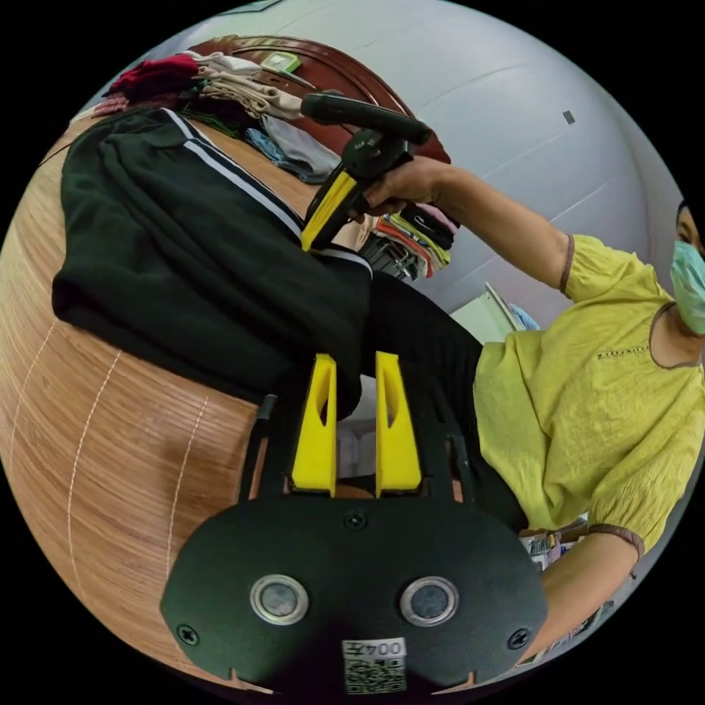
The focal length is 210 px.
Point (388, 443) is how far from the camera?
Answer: 7 cm.
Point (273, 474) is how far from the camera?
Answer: 6 cm.
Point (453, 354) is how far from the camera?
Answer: 44 cm.
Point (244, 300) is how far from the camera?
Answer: 15 cm.
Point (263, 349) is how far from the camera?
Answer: 16 cm.
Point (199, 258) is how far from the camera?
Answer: 13 cm.
